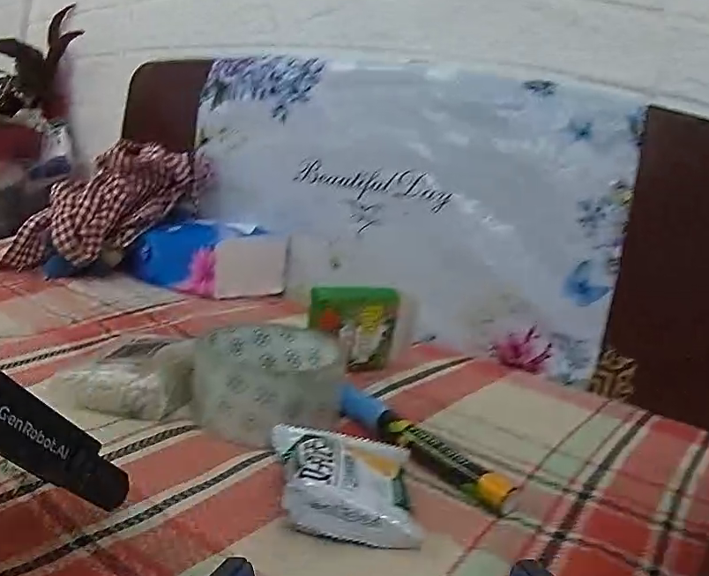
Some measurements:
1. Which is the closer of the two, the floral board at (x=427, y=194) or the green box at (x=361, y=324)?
the green box
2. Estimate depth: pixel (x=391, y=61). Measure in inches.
roughly 24.2 inches
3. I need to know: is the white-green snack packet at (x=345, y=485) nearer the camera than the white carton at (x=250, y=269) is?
yes
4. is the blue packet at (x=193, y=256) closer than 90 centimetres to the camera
yes
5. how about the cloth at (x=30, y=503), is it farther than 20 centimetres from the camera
yes
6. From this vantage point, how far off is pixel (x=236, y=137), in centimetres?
roughly 70.5 centimetres
